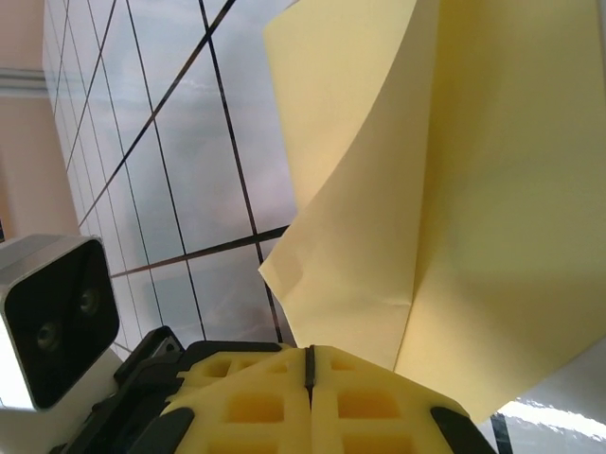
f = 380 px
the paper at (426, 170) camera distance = 10.0 cm
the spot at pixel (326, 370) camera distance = 7.6 cm
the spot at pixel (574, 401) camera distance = 8.1 cm
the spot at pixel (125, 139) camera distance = 32.4 cm
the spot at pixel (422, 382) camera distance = 11.3 cm
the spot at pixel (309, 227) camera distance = 14.0 cm
